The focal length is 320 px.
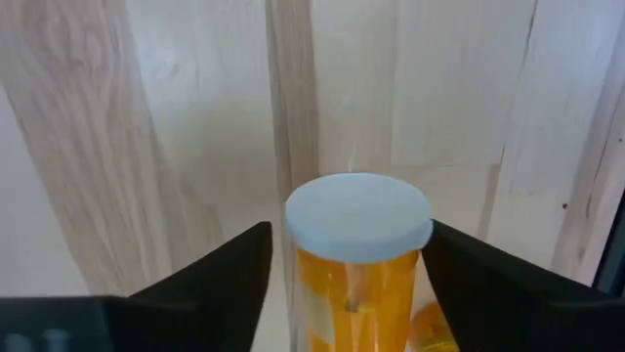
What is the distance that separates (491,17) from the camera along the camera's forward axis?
4.06 inches

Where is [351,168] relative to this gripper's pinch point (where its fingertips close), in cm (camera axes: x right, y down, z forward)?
(0.3, -2.3, 1.0)

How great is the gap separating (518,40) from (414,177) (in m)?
0.058

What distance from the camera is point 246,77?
10.6 centimetres

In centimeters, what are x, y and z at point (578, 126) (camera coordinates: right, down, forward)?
(9.9, -2.0, 11.8)

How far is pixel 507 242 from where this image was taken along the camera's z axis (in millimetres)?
135

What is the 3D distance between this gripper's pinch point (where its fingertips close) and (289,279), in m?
0.042

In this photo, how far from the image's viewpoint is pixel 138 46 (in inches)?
3.99

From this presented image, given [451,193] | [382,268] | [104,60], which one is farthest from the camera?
[451,193]

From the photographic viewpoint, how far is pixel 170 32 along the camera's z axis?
10.0 cm

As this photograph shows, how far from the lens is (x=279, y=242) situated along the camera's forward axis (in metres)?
0.129

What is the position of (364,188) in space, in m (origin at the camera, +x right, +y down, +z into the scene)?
(0.015, 0.003, 0.095)

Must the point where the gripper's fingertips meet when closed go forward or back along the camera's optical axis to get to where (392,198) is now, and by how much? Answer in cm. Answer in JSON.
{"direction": "back", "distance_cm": 1.9}

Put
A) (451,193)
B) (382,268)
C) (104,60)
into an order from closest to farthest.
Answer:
(382,268), (104,60), (451,193)

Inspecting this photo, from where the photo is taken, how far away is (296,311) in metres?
0.143

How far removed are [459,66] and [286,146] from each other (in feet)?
0.217

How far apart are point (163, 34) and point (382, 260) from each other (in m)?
0.096

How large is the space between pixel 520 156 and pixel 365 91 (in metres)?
0.067

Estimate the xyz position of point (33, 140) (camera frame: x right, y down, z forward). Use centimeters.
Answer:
(-9.9, -1.4, 11.0)

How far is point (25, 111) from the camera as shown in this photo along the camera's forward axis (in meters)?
0.107

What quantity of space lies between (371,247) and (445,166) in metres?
0.062

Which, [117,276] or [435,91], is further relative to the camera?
[117,276]

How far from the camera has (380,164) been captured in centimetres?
12.0

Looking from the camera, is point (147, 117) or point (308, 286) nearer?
point (308, 286)

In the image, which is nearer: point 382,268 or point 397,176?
point 382,268

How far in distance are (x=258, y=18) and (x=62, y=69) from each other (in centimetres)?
6.7

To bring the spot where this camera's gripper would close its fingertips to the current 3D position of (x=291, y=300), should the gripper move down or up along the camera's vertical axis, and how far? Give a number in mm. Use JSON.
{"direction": "down", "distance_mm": 35}
